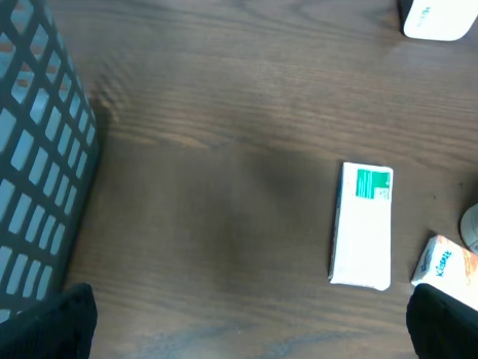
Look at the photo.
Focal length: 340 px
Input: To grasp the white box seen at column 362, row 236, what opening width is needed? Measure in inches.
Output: 2 in
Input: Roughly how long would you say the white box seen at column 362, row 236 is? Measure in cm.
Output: 12 cm
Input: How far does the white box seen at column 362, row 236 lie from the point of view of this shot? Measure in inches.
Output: 12 in
